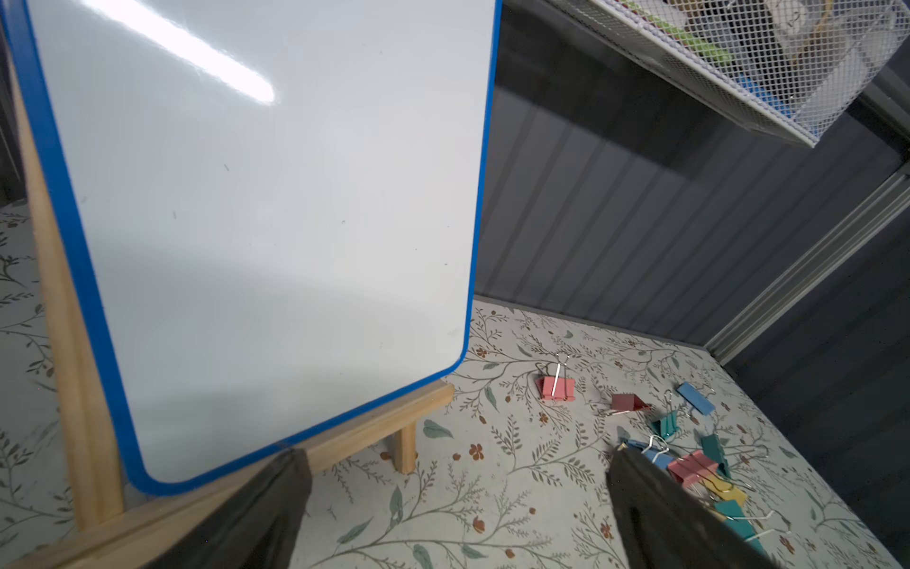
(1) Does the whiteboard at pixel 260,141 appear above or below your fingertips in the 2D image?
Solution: In the 2D image, the whiteboard at pixel 260,141 is above the fingertips.
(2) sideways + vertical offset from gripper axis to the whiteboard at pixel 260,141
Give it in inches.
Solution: Move 3.4 in left and 3.0 in up.
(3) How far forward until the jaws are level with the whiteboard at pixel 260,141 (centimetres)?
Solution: 9.3 cm from the fingertips.
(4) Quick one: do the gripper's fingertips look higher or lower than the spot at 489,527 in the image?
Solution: In the image, the gripper's fingertips appear higher than the spot at 489,527.
